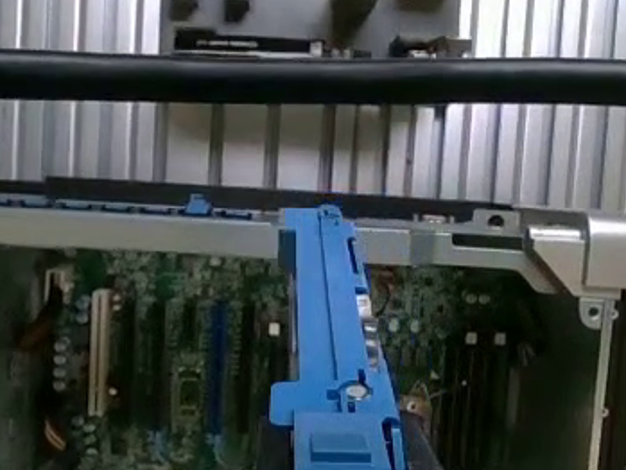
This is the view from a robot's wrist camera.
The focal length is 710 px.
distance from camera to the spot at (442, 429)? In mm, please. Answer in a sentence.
Looking through the camera, the spot at (442, 429) is about 509 mm away.
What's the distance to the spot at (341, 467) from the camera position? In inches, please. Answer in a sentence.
The distance between the lens and the spot at (341, 467) is 4.6 in.
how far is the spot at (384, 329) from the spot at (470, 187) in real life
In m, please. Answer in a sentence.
Going straight from the spot at (470, 187) to the spot at (384, 329) covers 0.120 m.
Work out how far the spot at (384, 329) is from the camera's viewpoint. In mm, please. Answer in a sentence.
The camera sees the spot at (384, 329) at a depth of 501 mm.
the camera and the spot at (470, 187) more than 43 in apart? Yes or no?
no
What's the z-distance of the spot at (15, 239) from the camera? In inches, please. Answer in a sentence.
In this image, the depth of the spot at (15, 239) is roughly 13.0 in.
